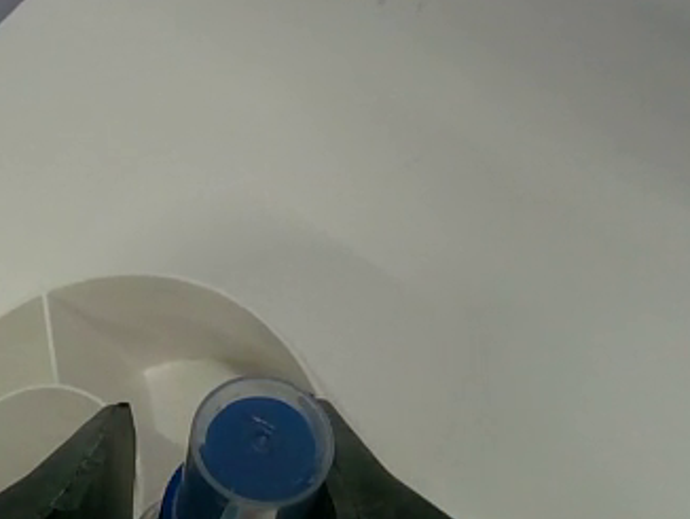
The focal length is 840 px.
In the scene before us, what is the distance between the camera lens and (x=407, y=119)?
14.05 inches

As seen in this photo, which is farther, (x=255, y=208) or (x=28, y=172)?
(x=28, y=172)

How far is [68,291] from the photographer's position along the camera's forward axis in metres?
0.243

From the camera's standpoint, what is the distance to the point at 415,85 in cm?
36.4

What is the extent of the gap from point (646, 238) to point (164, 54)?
0.779ft

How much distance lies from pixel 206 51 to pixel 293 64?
0.047 m

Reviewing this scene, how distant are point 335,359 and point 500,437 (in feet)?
0.217

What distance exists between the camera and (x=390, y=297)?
32.1 centimetres

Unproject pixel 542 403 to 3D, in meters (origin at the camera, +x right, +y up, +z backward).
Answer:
(0.066, -0.049, -0.290)

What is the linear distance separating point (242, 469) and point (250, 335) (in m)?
0.115

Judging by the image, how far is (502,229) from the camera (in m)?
0.323

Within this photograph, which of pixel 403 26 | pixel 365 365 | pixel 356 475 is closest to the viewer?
pixel 356 475

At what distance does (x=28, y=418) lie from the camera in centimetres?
20.4

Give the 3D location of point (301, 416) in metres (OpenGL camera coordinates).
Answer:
(-0.006, -0.022, -0.119)

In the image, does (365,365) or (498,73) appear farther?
(498,73)

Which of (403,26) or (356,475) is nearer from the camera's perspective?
(356,475)

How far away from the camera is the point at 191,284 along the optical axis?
0.232 m

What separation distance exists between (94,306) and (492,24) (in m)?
0.216

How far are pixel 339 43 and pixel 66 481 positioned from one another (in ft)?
1.025

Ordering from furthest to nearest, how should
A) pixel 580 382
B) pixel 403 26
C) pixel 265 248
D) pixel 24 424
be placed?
pixel 403 26 > pixel 265 248 > pixel 580 382 > pixel 24 424

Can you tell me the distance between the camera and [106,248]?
0.363 meters

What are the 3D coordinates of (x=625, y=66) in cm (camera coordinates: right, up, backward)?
(10.8, 7.4, -34.4)

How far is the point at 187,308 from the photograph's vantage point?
23.8 cm
